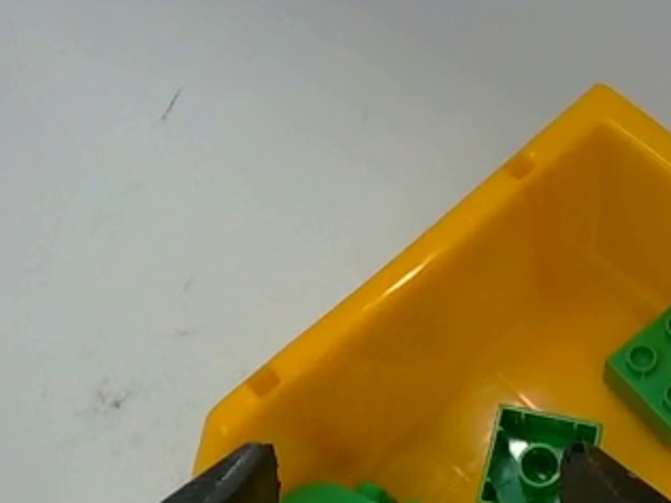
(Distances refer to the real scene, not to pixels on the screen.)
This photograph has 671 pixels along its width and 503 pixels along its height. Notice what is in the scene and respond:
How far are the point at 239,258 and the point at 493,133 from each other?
0.357ft

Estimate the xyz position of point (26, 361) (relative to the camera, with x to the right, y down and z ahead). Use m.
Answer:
(-0.118, 0.043, 0.331)

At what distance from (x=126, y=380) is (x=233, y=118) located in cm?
11.8

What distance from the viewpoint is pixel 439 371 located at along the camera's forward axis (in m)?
0.258

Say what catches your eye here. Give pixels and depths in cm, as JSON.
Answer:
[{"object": "upside-down square", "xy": [537, 463], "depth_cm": 24.2}]

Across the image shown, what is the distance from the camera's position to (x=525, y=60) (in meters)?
0.340

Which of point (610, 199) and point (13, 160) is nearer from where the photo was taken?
point (610, 199)

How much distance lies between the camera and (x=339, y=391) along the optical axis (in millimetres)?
227

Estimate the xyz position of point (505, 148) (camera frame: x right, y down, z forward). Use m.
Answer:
(0.065, -0.039, 0.322)

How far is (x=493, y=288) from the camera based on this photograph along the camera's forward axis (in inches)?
9.63

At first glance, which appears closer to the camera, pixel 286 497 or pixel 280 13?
pixel 286 497

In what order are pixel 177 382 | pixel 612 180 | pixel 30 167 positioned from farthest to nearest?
pixel 30 167 > pixel 177 382 > pixel 612 180

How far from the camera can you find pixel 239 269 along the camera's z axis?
1.068ft

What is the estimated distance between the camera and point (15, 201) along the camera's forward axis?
0.371 metres

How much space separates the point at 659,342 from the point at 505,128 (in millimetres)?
113

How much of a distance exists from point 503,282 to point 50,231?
201 mm

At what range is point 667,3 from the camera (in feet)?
1.100

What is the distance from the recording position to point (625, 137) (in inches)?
8.65
